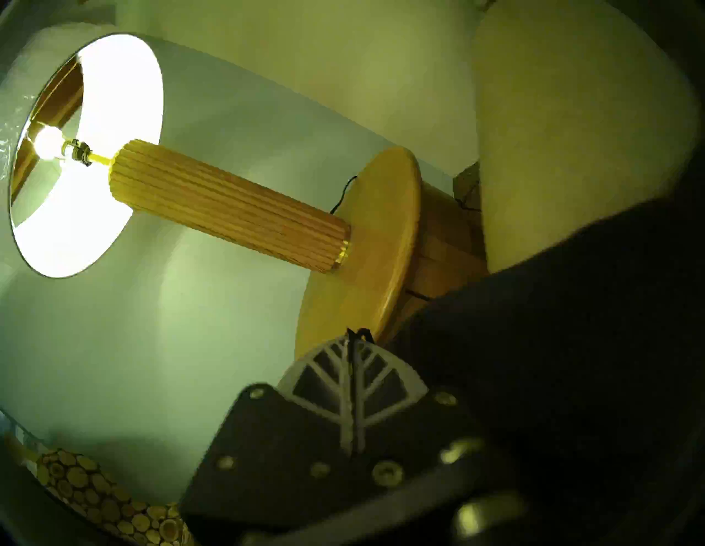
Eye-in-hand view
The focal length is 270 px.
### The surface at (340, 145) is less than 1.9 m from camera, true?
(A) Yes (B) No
A

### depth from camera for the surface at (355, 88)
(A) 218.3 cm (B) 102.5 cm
B

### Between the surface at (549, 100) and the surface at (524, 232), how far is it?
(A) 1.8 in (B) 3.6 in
B

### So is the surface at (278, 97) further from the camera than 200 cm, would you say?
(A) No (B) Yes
A

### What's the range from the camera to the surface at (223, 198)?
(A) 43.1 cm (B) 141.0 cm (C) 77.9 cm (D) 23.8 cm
A

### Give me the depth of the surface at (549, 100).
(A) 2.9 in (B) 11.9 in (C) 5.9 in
C

